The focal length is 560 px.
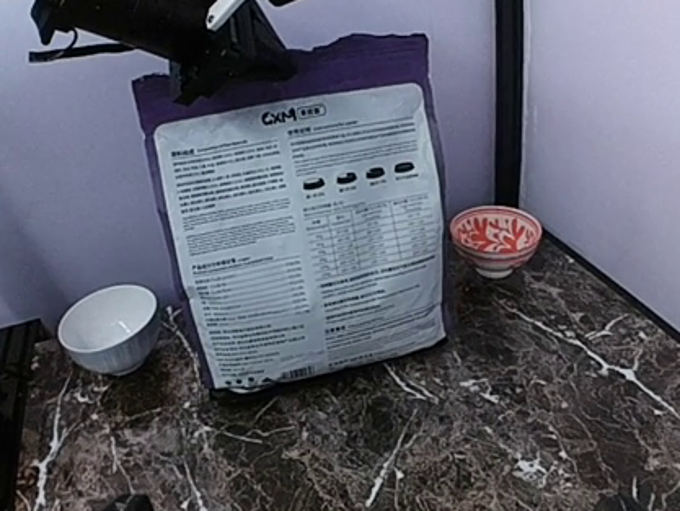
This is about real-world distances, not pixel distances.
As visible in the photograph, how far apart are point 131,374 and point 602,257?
0.602m

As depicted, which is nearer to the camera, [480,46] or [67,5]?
[67,5]

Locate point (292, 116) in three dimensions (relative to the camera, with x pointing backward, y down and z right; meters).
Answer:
(-0.452, -0.114, -0.040)

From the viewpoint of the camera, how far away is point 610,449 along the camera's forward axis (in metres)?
0.437

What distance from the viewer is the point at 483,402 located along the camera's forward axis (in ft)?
1.674

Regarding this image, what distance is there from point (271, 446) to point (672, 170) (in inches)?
19.80

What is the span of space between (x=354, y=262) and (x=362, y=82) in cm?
15.7

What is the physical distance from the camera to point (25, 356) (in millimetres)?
629

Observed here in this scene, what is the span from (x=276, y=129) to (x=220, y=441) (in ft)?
0.953

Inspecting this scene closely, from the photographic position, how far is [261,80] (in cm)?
43.2

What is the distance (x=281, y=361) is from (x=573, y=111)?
481 mm

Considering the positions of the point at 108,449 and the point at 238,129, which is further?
the point at 108,449

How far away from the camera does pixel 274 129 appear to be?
45.1 cm

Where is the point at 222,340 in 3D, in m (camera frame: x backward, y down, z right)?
(-0.493, 0.076, -0.106)

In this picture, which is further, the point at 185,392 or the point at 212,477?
the point at 185,392

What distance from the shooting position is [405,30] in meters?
0.691

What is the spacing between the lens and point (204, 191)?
1.465 feet

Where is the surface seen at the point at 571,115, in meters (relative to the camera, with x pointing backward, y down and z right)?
(-0.672, -0.183, 0.301)

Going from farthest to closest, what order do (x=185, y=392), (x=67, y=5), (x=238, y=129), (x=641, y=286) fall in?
1. (x=641, y=286)
2. (x=185, y=392)
3. (x=238, y=129)
4. (x=67, y=5)

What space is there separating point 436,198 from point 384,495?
26.5 cm

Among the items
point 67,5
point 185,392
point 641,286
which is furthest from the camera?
point 641,286

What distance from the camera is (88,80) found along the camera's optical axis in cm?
59.4

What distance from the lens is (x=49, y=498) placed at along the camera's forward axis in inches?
17.66
